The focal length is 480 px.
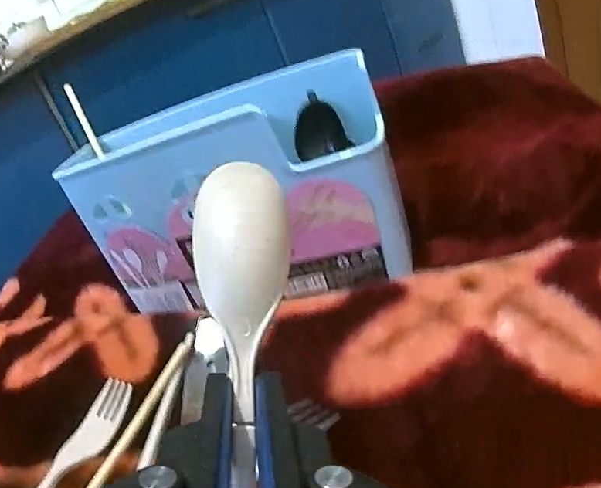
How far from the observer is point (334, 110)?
0.871 ft

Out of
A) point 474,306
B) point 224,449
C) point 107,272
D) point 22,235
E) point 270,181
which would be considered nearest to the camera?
point 224,449

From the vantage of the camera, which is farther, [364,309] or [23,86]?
[23,86]

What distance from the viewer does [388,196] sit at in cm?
23.8

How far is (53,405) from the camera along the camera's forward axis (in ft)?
0.806

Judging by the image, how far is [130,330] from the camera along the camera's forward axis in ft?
0.934

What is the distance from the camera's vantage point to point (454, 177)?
0.307 m

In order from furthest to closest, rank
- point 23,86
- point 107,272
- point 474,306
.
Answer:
point 23,86 > point 107,272 > point 474,306

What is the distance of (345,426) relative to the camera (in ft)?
0.600

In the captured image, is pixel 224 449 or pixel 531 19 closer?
pixel 224 449

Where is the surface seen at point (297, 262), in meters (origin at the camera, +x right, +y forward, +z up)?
(-0.002, 0.256, -0.010)

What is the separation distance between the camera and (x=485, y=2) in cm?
126.4

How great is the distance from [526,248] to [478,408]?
123mm

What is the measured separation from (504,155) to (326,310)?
0.170 meters

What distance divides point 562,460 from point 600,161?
0.200m

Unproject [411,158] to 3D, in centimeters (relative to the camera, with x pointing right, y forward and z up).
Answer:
(8.4, 34.6, 6.4)

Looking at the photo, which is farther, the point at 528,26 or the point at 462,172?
the point at 528,26

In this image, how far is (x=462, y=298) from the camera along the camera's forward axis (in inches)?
8.62

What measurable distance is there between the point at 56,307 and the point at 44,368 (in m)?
0.105

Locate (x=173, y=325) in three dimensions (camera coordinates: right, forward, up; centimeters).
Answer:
(-7.6, 27.6, -4.9)

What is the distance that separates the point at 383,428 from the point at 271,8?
0.912m

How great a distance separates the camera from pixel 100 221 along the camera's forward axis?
0.875 ft
